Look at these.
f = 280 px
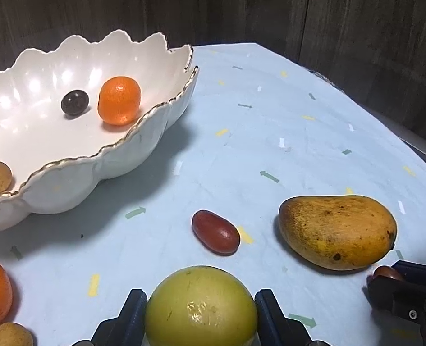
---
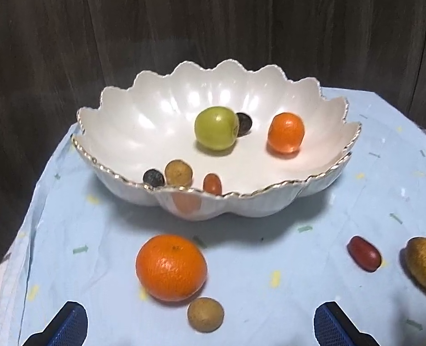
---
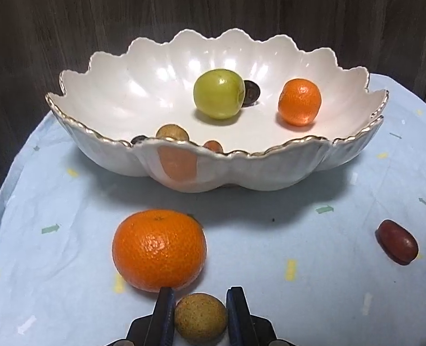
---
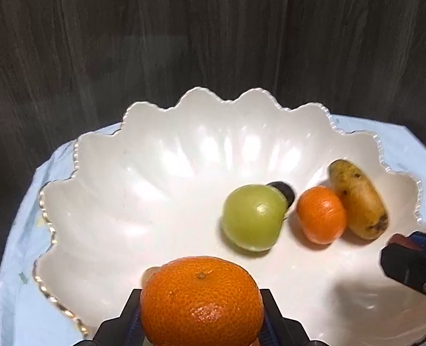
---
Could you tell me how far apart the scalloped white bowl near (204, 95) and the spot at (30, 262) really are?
221mm.
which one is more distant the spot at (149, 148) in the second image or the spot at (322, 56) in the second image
The spot at (322, 56) in the second image.
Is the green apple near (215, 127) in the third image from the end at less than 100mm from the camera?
No.
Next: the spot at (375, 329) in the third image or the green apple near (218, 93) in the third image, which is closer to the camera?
The spot at (375, 329) in the third image.
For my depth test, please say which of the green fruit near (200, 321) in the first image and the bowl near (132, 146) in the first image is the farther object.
The bowl.
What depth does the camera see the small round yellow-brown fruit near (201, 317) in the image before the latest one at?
105mm.
